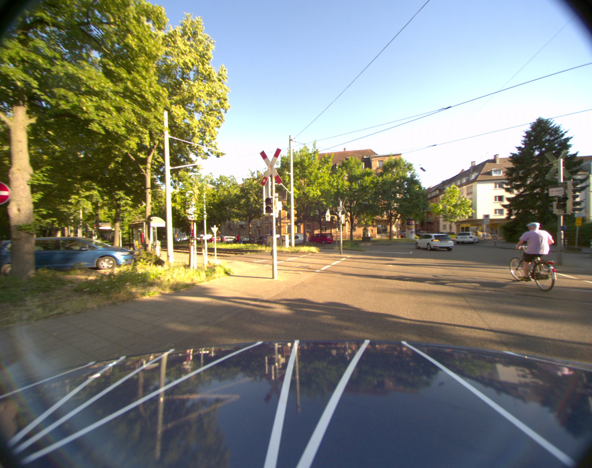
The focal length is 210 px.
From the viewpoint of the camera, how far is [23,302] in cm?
509

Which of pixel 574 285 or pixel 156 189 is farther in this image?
pixel 156 189

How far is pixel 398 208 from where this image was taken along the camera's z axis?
3218 centimetres

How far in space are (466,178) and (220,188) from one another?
5596 centimetres

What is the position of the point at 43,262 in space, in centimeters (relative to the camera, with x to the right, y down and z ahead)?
(-1047, 109, 859)

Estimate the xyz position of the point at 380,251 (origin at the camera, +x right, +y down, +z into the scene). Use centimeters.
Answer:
(711, 132, 1779)

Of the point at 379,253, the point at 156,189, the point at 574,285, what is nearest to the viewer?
the point at 574,285

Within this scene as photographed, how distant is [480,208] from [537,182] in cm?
2443

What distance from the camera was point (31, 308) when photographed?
469cm

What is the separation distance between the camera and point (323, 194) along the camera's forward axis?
76.4ft

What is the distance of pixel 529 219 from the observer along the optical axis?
23.3 meters

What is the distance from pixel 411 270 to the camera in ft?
28.6

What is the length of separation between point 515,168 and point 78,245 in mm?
41816

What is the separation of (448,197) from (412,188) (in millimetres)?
21137

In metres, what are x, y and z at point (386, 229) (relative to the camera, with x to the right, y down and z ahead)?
(23.21, -1.72, 54.26)

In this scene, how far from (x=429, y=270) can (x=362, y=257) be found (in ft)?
16.2

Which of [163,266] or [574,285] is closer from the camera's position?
[574,285]

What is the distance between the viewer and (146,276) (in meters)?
6.71

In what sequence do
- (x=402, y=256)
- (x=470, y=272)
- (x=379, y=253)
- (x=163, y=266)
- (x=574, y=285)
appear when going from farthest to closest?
(x=379, y=253) > (x=402, y=256) > (x=163, y=266) > (x=470, y=272) > (x=574, y=285)

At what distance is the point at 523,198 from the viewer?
24.8 meters

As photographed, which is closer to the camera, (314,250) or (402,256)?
(402,256)

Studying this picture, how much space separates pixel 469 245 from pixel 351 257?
17.9 m

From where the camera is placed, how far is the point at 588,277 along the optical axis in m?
7.02
